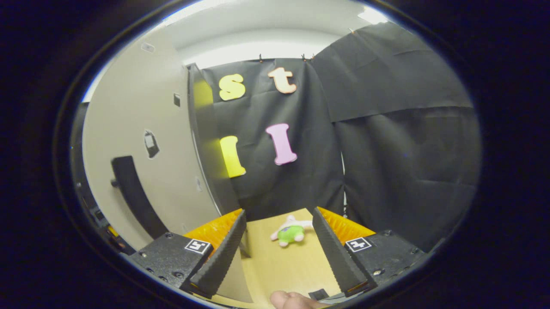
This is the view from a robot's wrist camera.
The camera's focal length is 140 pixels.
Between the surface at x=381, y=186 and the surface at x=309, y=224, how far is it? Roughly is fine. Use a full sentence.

From the surface at x=309, y=224 to the surface at x=381, y=186 it is 0.55 m.

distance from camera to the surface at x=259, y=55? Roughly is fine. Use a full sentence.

The camera sees the surface at x=259, y=55 at a depth of 0.95 m.

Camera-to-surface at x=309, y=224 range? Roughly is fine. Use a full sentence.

The distance between the lens and the surface at x=309, y=224 is 0.54 m.

